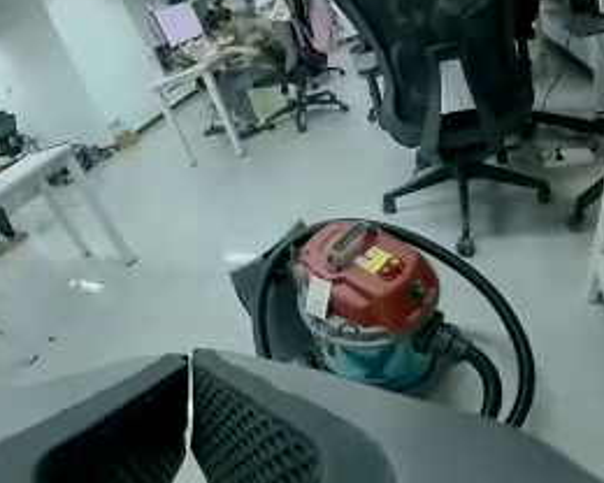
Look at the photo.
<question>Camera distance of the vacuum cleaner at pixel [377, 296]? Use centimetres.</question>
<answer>72.5 cm.</answer>
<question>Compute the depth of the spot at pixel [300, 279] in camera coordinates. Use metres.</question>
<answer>0.868 m.</answer>
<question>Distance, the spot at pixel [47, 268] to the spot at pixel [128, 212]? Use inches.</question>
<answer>29.2 in.</answer>
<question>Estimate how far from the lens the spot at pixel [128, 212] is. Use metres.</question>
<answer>2.446 m.</answer>
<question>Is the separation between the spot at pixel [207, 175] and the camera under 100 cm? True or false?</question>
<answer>False.</answer>
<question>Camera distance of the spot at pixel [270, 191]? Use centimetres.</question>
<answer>208.1 cm.</answer>
